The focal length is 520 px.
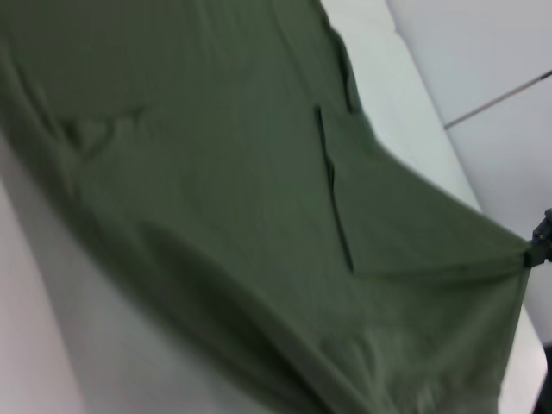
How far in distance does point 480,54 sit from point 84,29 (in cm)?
69.9

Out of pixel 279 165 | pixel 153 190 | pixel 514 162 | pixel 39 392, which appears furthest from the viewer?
pixel 514 162

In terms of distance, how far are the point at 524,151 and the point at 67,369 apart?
783mm

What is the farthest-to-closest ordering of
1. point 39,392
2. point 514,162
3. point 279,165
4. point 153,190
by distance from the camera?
point 514,162, point 279,165, point 153,190, point 39,392

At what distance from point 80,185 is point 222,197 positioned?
4.32 inches

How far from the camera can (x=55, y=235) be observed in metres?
0.25

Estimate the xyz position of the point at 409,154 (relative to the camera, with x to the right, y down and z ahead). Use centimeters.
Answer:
(18.4, -7.3, 69.8)

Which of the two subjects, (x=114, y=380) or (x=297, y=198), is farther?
(x=297, y=198)

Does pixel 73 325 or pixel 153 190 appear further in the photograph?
pixel 153 190

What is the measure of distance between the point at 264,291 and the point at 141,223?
0.322ft

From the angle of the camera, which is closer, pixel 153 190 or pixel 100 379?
pixel 100 379

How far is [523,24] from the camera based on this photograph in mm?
797

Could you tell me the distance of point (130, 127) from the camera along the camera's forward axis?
1.021 feet

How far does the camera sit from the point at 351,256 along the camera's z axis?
462 millimetres

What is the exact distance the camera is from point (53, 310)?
23.7 centimetres

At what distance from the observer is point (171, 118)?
13.55 inches

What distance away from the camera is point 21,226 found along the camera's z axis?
24.0 centimetres

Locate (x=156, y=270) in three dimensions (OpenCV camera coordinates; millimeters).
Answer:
(-60, 32, 278)

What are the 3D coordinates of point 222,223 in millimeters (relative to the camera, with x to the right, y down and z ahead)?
(-31, 9, 343)

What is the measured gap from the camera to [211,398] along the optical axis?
0.932ft

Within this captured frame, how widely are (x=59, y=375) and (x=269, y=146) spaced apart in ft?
0.82

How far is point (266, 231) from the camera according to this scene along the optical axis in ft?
1.24

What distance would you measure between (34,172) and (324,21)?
452 millimetres
